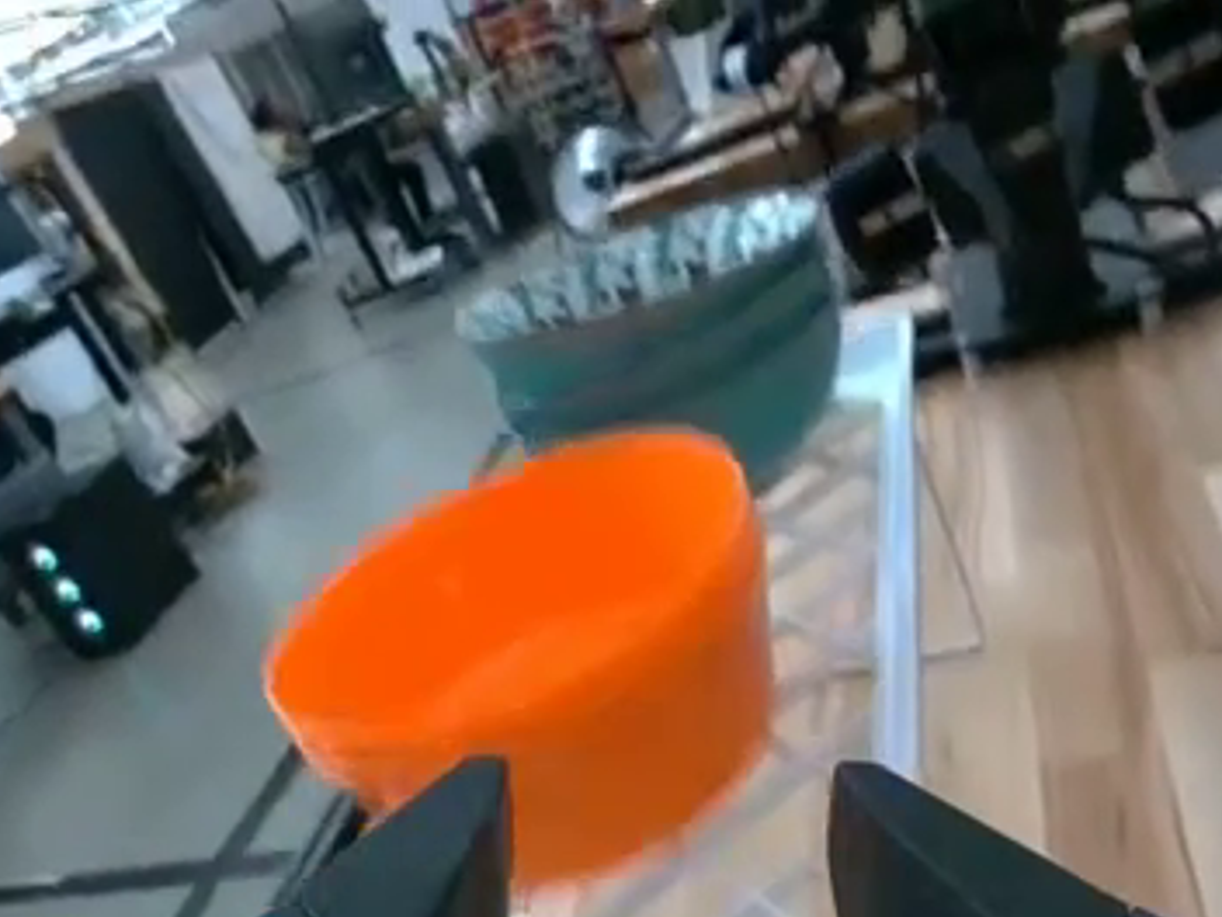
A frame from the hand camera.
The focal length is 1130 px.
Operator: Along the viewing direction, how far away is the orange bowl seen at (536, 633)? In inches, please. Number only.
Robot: 12.2
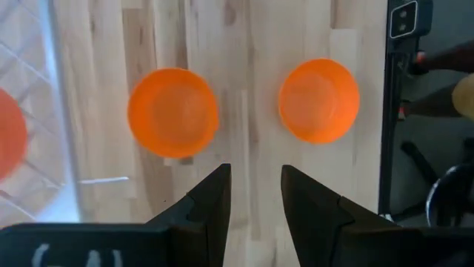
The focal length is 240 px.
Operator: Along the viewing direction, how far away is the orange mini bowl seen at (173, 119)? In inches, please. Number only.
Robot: 14.2
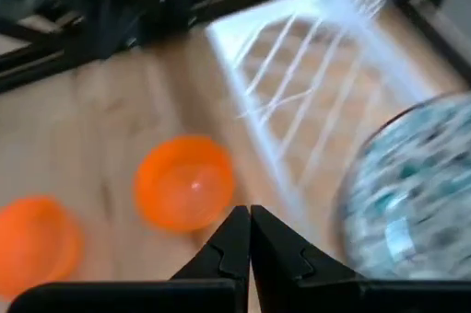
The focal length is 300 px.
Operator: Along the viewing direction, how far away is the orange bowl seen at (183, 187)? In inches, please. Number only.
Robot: 15.5
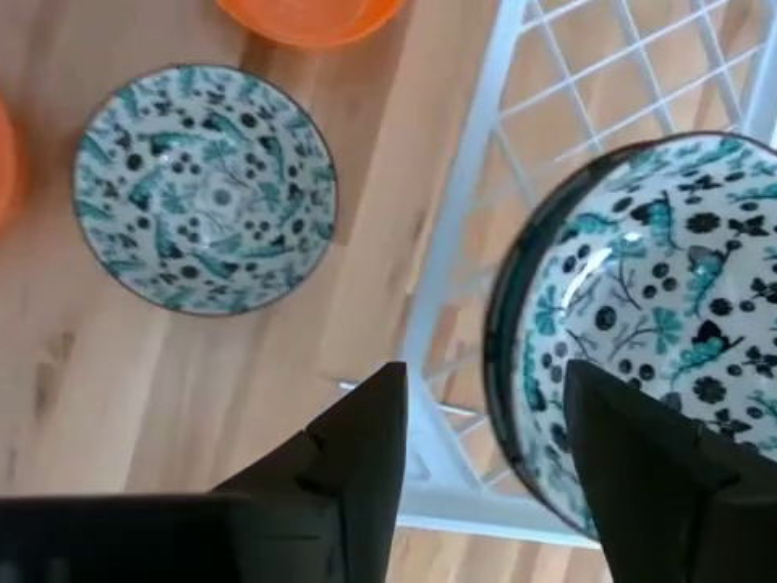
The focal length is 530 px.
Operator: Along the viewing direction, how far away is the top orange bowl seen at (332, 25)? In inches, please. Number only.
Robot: 11.0
